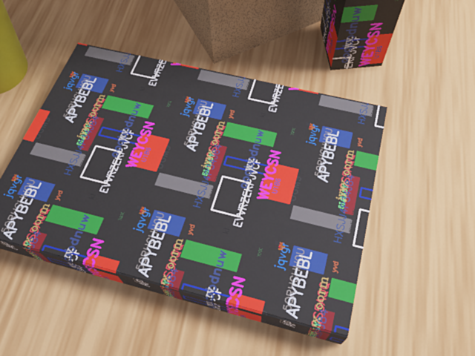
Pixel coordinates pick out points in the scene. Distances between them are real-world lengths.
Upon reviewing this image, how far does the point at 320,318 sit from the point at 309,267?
0.028 metres

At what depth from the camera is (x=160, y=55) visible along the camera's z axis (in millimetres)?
378

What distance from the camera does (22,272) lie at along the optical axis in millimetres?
299

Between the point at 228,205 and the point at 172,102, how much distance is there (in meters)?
0.085

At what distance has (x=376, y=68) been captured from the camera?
0.368 m

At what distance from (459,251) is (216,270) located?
0.149 metres

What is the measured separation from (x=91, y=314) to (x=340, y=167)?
17.2 centimetres

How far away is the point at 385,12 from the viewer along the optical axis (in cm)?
32.1

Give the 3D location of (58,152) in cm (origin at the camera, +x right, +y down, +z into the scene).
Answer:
(-11.4, -1.6, 31.3)

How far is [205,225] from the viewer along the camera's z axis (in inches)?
11.32

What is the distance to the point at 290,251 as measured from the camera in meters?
0.279

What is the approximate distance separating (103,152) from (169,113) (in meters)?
0.050

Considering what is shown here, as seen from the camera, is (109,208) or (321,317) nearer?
(321,317)

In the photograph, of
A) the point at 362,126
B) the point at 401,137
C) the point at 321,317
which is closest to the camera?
the point at 321,317

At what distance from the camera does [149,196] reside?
0.975ft

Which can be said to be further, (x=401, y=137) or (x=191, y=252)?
(x=401, y=137)

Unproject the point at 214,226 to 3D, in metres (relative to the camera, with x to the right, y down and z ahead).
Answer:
(-0.013, 0.028, 0.287)

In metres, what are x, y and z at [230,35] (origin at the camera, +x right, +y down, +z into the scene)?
(-0.005, -0.103, 0.356)

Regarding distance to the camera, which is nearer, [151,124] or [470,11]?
[151,124]

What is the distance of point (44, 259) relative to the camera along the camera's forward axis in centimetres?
29.9

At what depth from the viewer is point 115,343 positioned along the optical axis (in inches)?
10.95

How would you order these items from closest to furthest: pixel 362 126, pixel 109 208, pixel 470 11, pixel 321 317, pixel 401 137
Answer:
1. pixel 321 317
2. pixel 109 208
3. pixel 362 126
4. pixel 401 137
5. pixel 470 11

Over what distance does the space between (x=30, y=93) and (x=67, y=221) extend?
0.126 m
